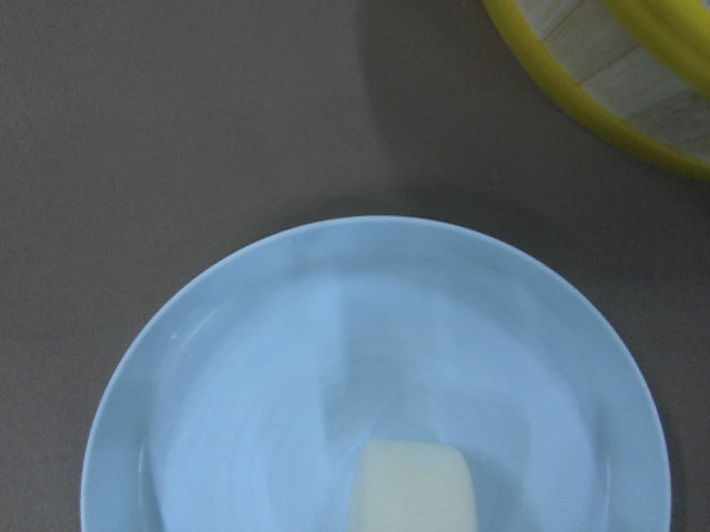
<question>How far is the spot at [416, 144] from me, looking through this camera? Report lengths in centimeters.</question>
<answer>17.8 centimeters, roughly.</answer>
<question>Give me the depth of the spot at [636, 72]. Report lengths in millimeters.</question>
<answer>Roughly 139 millimeters.</answer>
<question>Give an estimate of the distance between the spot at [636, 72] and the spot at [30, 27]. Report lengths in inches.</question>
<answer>They're about 7.6 inches apart.</answer>
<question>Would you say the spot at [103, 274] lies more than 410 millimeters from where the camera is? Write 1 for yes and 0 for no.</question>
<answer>0</answer>
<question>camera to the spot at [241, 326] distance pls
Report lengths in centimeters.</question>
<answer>Close to 17.4 centimeters.</answer>
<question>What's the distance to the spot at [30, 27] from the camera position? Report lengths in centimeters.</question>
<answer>Roughly 17.5 centimeters from the viewpoint.</answer>
